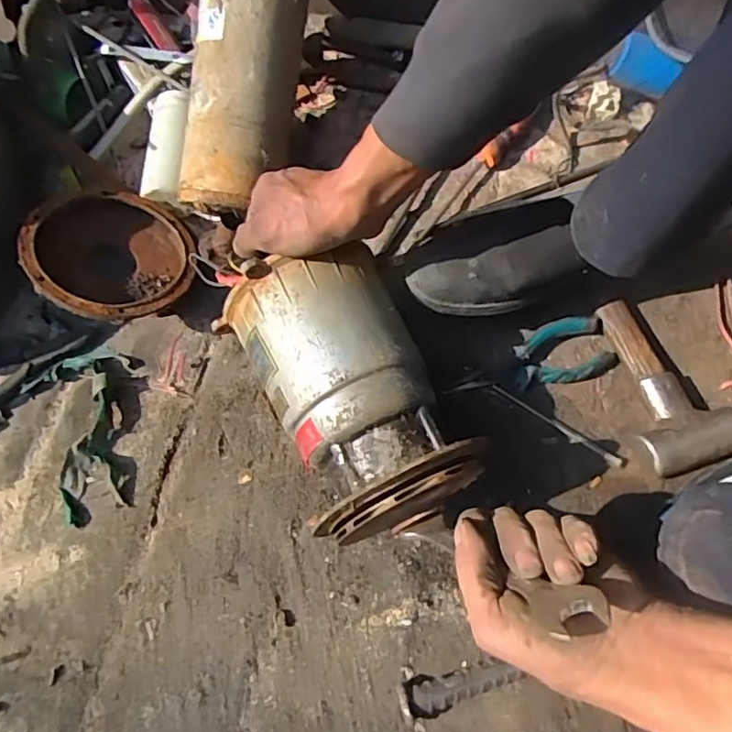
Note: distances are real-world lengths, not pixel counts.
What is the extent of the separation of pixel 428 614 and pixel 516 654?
0.20m

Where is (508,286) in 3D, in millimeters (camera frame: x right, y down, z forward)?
(119, -67, 491)

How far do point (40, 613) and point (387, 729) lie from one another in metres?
0.31

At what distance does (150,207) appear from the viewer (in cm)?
60.3

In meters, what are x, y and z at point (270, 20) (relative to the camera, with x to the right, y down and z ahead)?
(-0.084, -0.306, 0.522)

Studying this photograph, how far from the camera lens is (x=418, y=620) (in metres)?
0.49

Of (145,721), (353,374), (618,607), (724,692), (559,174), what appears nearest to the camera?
(724,692)

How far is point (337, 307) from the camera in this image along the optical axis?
1.451ft

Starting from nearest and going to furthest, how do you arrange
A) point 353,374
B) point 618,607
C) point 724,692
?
point 724,692 < point 618,607 < point 353,374

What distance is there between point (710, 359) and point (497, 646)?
0.40 meters

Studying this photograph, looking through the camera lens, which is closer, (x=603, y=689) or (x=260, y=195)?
(x=603, y=689)

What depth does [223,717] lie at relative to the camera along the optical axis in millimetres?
467

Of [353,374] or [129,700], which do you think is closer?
[353,374]

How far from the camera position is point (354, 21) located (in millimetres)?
666

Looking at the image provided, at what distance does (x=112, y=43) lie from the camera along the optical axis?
2.137ft

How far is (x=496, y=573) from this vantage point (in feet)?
1.10

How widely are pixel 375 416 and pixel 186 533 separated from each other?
0.23m

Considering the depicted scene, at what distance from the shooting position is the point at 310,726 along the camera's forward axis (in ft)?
1.52

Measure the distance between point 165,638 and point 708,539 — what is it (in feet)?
1.36

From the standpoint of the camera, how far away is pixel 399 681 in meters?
0.47

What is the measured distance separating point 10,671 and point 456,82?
0.56m

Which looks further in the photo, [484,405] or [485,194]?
[485,194]

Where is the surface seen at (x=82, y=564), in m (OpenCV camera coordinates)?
(-0.247, 0.173, 0.512)
